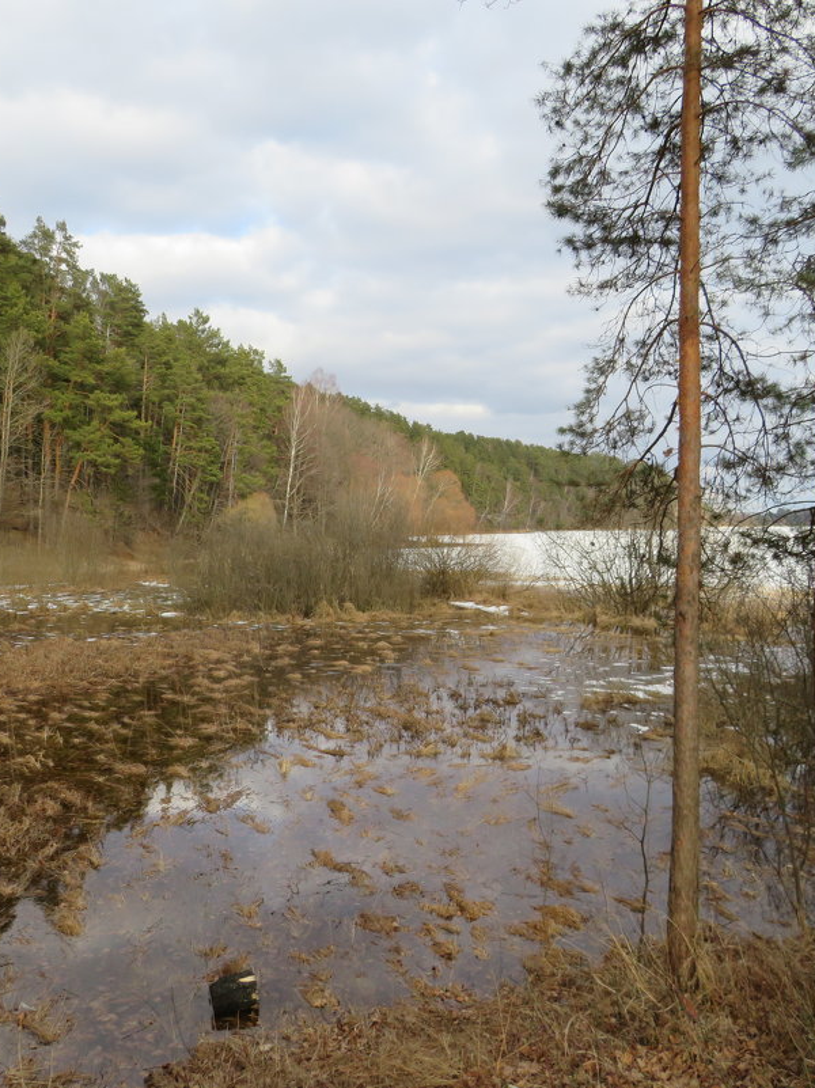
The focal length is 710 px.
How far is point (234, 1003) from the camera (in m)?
3.887
